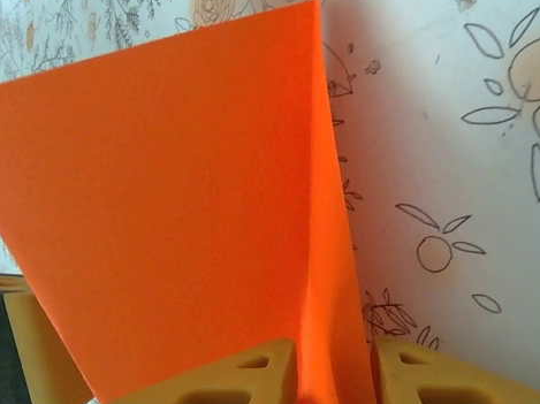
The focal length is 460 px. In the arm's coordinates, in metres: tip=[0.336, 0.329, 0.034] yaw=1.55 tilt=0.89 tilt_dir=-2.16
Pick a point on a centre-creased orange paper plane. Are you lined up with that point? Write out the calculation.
Centre-creased orange paper plane: at (154, 181)
Where the gripper would land if lowered straight down: (334, 360)
Gap right in the image: about -0.029 m
Gap up in the image: about 0.037 m
Image right, in the arm's axes = (cos(yaw), sin(yaw)) = (cos(1.55), sin(1.55)) = (0.021, 1.000)
Image up, in the arm's axes = (-sin(yaw), cos(yaw)) = (-1.000, 0.021)
Move = gap right * image right + gap up * image up = -0.029 * (0.021, 1.000) + 0.037 * (-1.000, 0.021) = (-0.038, -0.028) m
Goal = tip + move = (0.336, 0.329) + (-0.038, -0.028) = (0.298, 0.301) m
Length of the move = sqrt((-0.038)^2 + (-0.028)^2) = 0.047 m
Lined up (within 0.02 m)? 0.047 >= 0.02, so no
